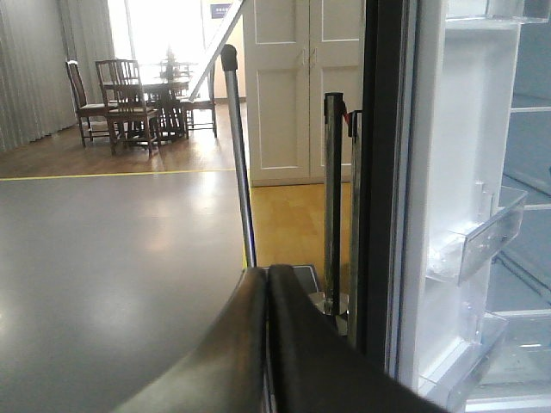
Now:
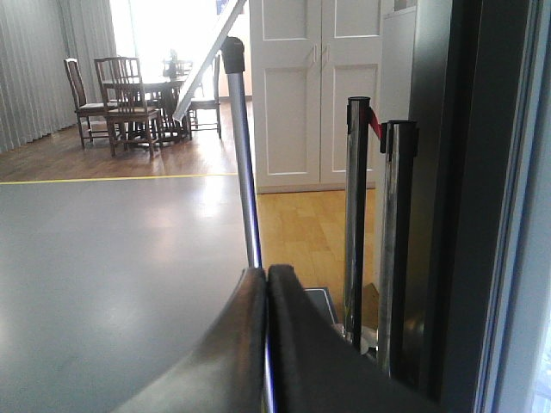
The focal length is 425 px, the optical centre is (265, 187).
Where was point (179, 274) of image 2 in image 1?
[180, 255]
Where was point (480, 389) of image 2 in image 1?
[389, 272]
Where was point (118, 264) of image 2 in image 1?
[124, 248]
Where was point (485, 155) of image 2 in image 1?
[384, 119]
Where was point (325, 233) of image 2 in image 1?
[313, 220]
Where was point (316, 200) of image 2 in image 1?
[306, 192]
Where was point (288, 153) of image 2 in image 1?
[280, 149]
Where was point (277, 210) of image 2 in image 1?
[269, 201]
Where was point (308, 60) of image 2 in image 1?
[298, 62]
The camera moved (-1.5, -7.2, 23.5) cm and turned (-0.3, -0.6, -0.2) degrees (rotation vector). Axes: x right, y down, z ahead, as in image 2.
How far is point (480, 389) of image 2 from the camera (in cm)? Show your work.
Match in image 1: (389, 272)
Lens distortion: small
Corrected for the turn = (389, 272) rotated by (0.3, 0.6, 0.2) degrees = (393, 270)
Shift in y = 270 - 389 = -119 px
Pixels from centre = 270 - 187 = 83 px
Depth = (focal length * move down - pixels from centre * move ahead) / shift = (425 * (-7.2) - 83 * 23.5) / (-119) = (-3060 - 1950.5) / (-119) = -5010.5 / (-119) = 42.1 cm
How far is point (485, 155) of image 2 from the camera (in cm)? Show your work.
Match in image 1: (384, 119)
Lens distortion: small
Corrected for the turn = (384, 119) rotated by (0.3, 0.6, 0.2) degrees = (389, 117)
Shift in x = 389 - 485 = -96 px
Pixels from centre = 389 - 265 = 124 px
Depth = (focal length * move right - pixels from centre * move ahead) / shift = (425 * (-1.5) - 124 * 23.5) / (-96) = (-637.5 - 2914) / (-96) = -3551.5 / (-96) = 37.0 cm
